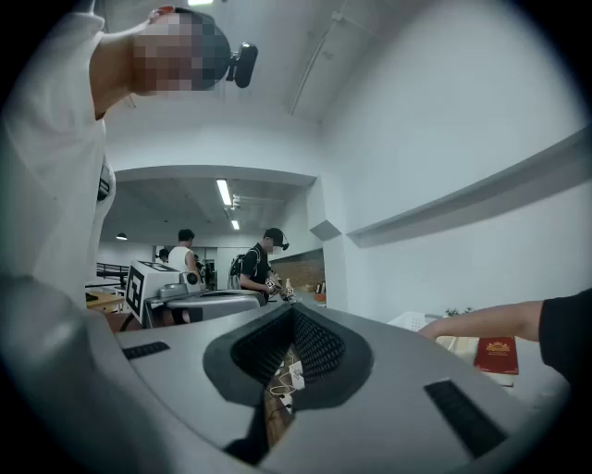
Prompt: How far into the scene is the surface at <185, 200>, counting from the camera?
Response: 338 cm

Prompt: How far into the scene is the surface at <339, 121>, counting from the camera?
Response: 137 cm

Prompt: How far into the scene is the surface at <207, 190>, counting from the camera?
Response: 316 cm

Prompt: How far into the scene is the surface at <375, 264>, counting from the camera?
Response: 115 cm

